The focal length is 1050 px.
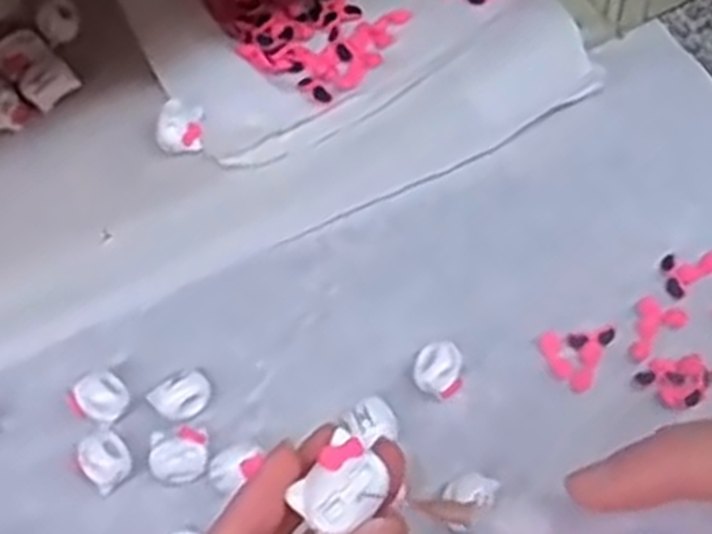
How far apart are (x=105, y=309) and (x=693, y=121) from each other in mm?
318

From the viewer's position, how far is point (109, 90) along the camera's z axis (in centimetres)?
54.8

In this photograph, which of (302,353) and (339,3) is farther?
(339,3)

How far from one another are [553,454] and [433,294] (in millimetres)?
97

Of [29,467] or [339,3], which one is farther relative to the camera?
[339,3]

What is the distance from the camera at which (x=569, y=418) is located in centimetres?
49.0

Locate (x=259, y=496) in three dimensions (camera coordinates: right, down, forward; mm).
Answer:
(-26, 62, 286)

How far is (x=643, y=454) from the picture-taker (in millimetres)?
239

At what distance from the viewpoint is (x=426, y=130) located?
0.542 meters

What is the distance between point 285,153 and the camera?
0.534 metres

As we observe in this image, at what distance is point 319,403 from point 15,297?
15.7 cm

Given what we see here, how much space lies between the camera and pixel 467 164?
541 millimetres

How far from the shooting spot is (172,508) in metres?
0.475

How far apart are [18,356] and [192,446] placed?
10.2 cm

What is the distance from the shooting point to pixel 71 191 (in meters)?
0.535

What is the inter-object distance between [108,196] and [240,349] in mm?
101

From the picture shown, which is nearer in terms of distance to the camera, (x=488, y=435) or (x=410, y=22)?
(x=488, y=435)

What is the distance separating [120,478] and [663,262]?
0.277m

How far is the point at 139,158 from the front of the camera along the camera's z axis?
53.2 cm

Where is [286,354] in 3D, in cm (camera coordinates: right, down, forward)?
(-3.3, 4.2, 51.3)

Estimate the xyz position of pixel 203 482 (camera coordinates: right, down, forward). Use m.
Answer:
(-0.067, 0.096, 0.477)
